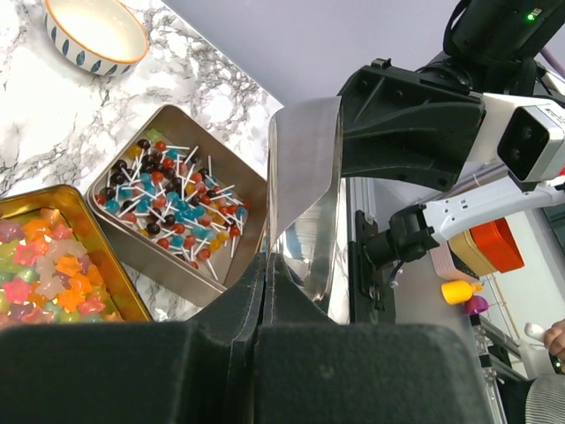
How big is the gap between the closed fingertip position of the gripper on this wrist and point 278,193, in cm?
3.2

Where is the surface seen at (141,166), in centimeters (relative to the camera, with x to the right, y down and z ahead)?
(-17.2, -6.0, 41.3)

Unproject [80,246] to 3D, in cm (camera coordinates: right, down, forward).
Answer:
(-19.0, 2.9, 31.9)

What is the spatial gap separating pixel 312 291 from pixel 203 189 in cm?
35.4

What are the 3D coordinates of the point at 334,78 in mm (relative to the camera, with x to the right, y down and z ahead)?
(105, -293, 732)

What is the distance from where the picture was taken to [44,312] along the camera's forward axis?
28.2 centimetres

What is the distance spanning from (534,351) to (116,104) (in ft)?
4.034

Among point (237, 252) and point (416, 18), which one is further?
point (416, 18)

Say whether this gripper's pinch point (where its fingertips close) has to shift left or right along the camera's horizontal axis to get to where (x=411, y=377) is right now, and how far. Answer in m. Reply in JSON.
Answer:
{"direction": "right", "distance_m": 0.017}

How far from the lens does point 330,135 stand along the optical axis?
14.0cm

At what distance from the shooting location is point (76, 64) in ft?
1.366

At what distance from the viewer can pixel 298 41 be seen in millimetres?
677

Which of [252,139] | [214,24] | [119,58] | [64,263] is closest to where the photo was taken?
[64,263]

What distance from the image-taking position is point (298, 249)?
0.431 feet

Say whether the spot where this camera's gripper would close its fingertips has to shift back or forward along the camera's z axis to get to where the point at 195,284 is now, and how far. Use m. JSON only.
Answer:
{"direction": "forward", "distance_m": 0.213}

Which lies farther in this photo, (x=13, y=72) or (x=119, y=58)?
(x=119, y=58)

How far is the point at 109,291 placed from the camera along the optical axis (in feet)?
1.064

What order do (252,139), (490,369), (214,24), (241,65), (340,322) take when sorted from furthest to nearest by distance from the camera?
(490,369)
(241,65)
(214,24)
(252,139)
(340,322)

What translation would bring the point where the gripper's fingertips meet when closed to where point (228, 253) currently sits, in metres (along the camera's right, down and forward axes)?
(-0.068, 0.030, 0.307)

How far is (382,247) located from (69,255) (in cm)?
52.3

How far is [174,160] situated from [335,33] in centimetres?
42.4

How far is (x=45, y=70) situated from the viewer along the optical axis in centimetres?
38.6

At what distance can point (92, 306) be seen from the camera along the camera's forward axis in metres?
0.308

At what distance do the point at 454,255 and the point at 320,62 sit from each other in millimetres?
620

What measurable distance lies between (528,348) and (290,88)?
101.5 centimetres

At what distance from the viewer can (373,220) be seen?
78.4cm
